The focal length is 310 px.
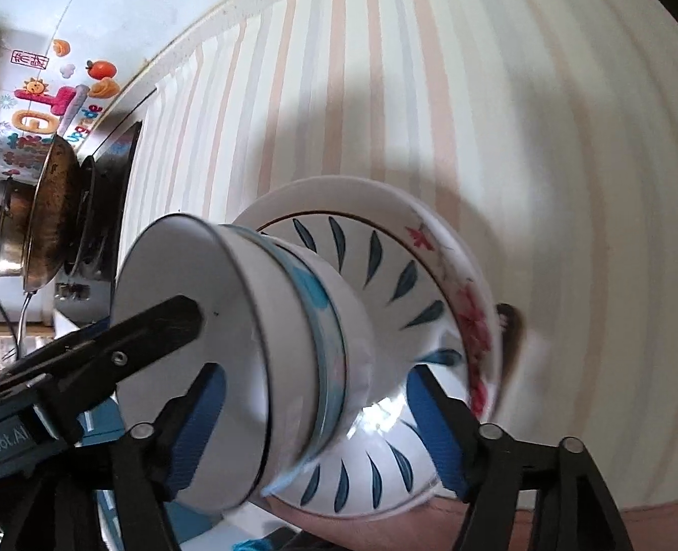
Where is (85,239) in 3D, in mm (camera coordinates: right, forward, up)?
(-397, 374, 62)

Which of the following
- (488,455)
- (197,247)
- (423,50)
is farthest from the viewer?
(423,50)

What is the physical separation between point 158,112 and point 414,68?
15.12 inches

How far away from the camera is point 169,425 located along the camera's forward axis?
0.067 meters

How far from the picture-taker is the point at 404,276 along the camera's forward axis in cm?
14.1

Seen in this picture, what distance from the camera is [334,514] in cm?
13.7

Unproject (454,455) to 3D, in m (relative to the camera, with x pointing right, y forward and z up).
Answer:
(0.032, 0.070, -0.047)

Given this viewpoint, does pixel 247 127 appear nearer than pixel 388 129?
No

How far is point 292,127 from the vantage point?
0.227 metres

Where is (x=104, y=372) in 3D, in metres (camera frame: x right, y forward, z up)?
(-0.072, 0.073, -0.030)

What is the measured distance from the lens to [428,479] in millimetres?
124

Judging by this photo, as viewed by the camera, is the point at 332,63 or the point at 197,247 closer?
the point at 197,247

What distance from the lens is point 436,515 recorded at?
0.151 meters

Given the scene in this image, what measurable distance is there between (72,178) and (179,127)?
0.701 ft

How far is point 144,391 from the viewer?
11.8cm

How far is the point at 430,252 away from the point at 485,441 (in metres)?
0.083

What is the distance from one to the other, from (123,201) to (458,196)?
0.465 metres

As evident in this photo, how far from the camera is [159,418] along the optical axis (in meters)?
0.069

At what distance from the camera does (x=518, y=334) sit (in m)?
0.144

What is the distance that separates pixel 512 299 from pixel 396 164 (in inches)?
4.11

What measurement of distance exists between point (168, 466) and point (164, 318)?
5.5 centimetres

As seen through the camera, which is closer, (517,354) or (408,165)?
(517,354)

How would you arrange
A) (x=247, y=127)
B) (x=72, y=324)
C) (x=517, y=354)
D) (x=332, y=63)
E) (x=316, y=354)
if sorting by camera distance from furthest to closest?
(x=72, y=324), (x=247, y=127), (x=332, y=63), (x=517, y=354), (x=316, y=354)
